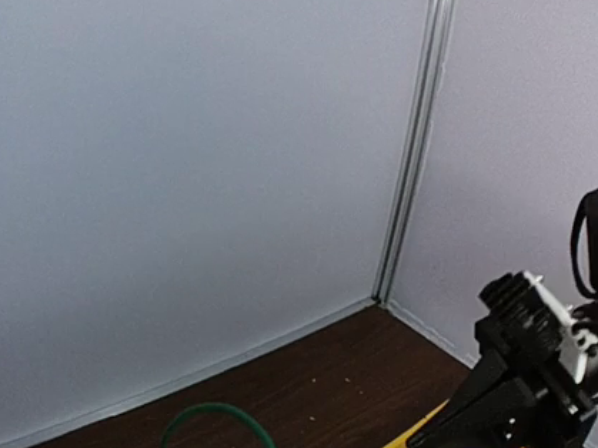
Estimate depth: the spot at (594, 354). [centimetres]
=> Roughly 26.0 centimetres from the viewpoint.
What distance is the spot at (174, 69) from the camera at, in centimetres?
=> 54.4 centimetres.
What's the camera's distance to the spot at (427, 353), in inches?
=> The spot at (427, 353) sits about 34.5 inches away.
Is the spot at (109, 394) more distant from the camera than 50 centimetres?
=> yes
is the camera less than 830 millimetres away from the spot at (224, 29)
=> yes
